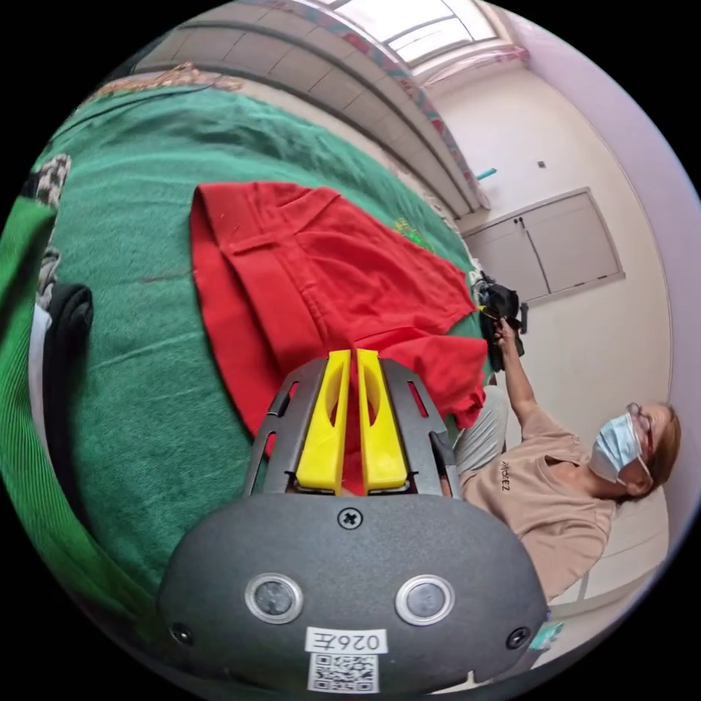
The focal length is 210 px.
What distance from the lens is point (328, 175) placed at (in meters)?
0.415

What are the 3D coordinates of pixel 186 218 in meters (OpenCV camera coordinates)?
(-0.199, -0.160, 0.182)

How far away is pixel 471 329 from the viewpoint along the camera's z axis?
90.7 centimetres

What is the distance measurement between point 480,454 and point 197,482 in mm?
908

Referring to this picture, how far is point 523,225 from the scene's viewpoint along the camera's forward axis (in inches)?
87.05

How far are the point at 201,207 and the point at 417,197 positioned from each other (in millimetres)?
964

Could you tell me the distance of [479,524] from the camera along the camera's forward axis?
40 millimetres

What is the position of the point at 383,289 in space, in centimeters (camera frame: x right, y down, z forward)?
(6.3, -11.9, 39.7)

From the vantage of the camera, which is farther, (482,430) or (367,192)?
(482,430)

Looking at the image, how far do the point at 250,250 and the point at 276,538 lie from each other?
26.0 centimetres

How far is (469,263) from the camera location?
1.337 metres

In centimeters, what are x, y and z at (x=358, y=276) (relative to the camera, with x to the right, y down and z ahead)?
(1.3, -12.2, 33.6)

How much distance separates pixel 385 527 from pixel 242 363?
0.646 ft

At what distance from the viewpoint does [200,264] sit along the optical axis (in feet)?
0.614

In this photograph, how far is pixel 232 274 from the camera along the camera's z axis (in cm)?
20.3

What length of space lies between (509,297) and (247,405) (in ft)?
4.771

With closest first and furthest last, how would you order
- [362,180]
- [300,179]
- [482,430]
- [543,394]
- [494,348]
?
[300,179]
[362,180]
[482,430]
[494,348]
[543,394]

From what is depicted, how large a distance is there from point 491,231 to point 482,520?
3817mm

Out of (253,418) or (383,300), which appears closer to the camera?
(253,418)

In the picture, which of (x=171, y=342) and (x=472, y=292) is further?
(x=472, y=292)

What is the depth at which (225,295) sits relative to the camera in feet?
0.645

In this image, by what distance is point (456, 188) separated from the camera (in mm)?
2005

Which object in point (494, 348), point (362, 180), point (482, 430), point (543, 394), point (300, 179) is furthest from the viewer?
point (543, 394)
